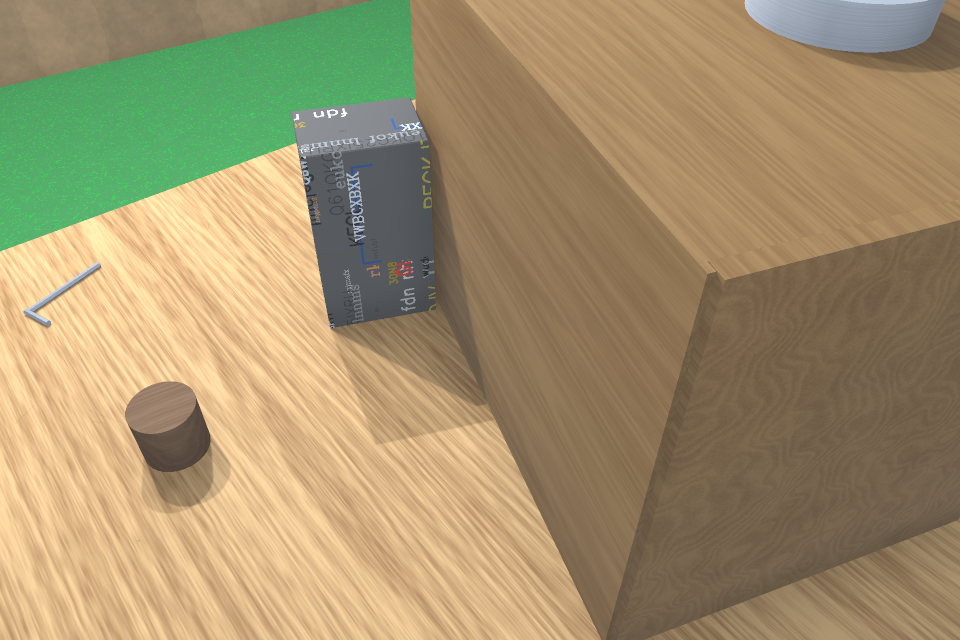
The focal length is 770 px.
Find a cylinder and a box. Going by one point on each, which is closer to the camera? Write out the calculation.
Cylinder: at (168, 426), depth ~ 52.7 cm
Box: at (369, 208), depth ~ 58.8 cm
Compare the depths: 52.7 < 58.8
Answer: cylinder
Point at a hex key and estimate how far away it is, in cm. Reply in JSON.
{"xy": [57, 293], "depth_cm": 68.5}
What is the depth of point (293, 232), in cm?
75.7
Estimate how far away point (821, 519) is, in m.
0.439
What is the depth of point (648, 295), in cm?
30.7
